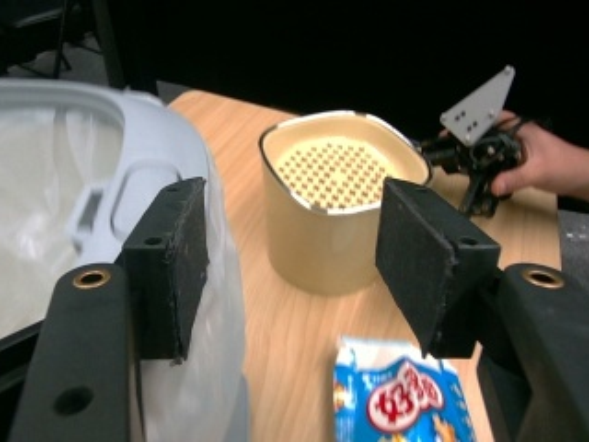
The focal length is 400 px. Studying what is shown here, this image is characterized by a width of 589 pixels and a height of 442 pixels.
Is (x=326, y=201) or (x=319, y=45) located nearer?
(x=326, y=201)

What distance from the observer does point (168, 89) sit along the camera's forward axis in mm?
1628

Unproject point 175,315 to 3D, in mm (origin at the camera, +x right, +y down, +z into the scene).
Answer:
(-25, 20, 81)

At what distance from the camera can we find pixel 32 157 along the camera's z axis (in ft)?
0.68

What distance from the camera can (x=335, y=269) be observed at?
38.1cm

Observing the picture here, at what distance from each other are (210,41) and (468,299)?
1.27 m

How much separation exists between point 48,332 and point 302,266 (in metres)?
0.33

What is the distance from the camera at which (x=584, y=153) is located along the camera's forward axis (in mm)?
455

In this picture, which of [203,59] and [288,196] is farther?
[203,59]

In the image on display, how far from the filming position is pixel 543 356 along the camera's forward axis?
0.06 m

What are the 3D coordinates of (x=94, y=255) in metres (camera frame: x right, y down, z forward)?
(-0.055, 0.009, 0.107)

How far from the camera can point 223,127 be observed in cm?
62.6

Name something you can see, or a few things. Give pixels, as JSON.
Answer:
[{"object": "beige container", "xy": [337, 201]}]

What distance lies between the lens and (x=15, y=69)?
2.03m

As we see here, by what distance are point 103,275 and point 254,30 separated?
3.639ft

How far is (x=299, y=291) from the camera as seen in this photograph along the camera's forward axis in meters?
0.42

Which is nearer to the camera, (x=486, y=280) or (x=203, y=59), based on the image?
(x=486, y=280)

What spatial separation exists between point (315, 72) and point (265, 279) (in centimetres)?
72.4
